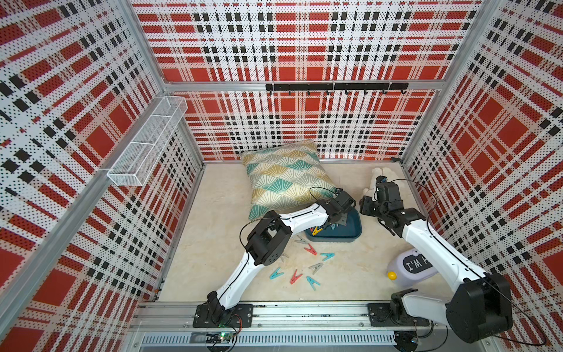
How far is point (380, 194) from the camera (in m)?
0.664
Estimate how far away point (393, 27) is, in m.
0.771
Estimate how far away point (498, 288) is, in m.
0.403
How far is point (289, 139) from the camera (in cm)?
120.1
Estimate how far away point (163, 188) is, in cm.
94.0
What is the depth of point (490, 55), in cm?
73.4
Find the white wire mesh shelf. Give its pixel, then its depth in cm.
(136, 164), 70.6 cm
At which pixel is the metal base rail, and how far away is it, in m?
(280, 327), 0.740 m
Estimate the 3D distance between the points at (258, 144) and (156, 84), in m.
0.529
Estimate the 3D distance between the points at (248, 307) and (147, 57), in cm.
99.6
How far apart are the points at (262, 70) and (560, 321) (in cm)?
119.9
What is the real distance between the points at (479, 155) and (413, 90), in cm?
38.7
